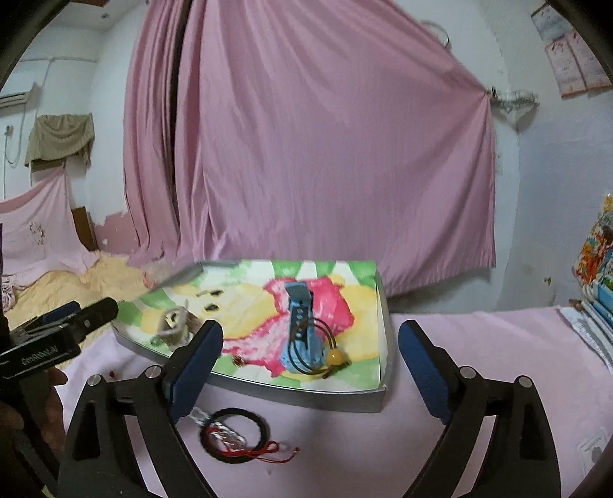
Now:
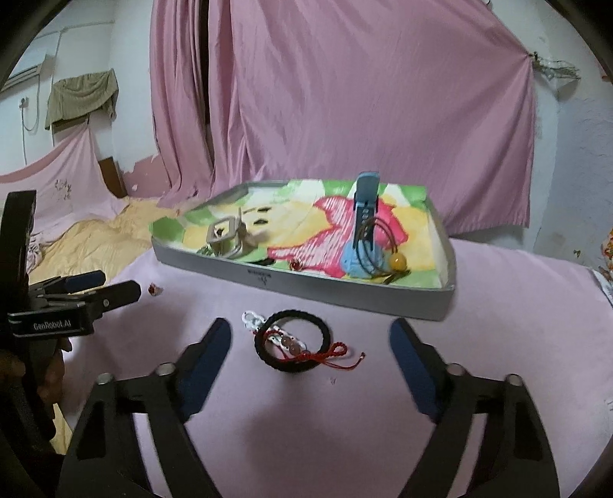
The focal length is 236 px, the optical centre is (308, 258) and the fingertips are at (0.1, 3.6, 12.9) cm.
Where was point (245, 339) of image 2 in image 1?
[191, 432]
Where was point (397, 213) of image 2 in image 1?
[344, 293]
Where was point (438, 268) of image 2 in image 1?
[380, 356]
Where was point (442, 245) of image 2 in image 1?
[385, 332]
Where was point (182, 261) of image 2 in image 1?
[137, 350]
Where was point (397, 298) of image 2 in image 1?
[329, 399]
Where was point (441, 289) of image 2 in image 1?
[373, 390]
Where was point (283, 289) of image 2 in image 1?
[226, 386]
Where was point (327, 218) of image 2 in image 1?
[275, 303]
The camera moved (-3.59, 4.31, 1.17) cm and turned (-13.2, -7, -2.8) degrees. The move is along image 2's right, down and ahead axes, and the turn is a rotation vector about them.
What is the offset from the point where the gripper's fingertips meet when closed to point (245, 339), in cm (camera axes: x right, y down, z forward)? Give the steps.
Same point in image 1: (191, 432)
Lens distortion: too large to triangulate
Depth ≈ 17.4 cm
Right of the camera ≈ -5.0 cm
Down from the camera ≈ 6.4 cm
Offset = (right, down, depth) − fingertips = (-5.0, 6.4, 17.4) − (0.1, 3.6, 12.9) = (-5.1, 2.8, 4.5) cm
Between the fingers? no
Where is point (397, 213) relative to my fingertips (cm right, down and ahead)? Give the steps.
Same point in image 1: (344, 293)
Lens distortion: too large to triangulate
Depth ≈ 33.1 cm
Right of the camera ≈ 13.2 cm
Down from the camera ≈ -6.7 cm
Offset = (right, down, depth) − fingertips = (13.2, -6.7, 33.1) − (0.1, 3.6, 12.9) = (13.1, -10.3, 20.2) cm
Between the fingers? no
